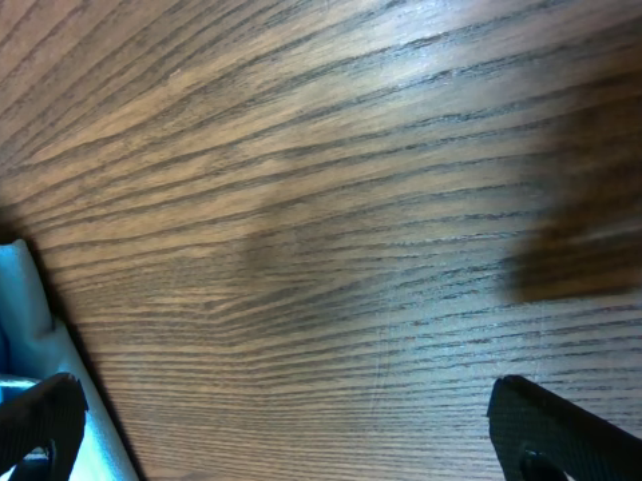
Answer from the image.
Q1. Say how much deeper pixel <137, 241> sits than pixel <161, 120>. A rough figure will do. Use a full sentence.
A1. From the viewpoint, pixel <137, 241> is farther than pixel <161, 120> by approximately 1 inch.

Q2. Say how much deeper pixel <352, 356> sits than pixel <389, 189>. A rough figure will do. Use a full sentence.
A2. From the viewpoint, pixel <352, 356> is farther than pixel <389, 189> by approximately 1 inch.

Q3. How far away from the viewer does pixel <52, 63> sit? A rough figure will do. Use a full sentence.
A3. The range from the camera to pixel <52, 63> is 5 inches.

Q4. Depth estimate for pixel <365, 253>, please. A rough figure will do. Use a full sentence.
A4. In camera coordinates, pixel <365, 253> has a depth of 5 inches.

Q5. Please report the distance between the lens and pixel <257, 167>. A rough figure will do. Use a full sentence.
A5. The camera sees pixel <257, 167> at a depth of 5 inches.

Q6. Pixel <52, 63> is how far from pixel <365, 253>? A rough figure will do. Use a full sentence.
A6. As the crow flies, pixel <365, 253> to pixel <52, 63> is 5 inches.

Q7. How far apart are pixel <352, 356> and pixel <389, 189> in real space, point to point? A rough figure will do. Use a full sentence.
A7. The Euclidean distance from pixel <352, 356> to pixel <389, 189> measures 2 inches.

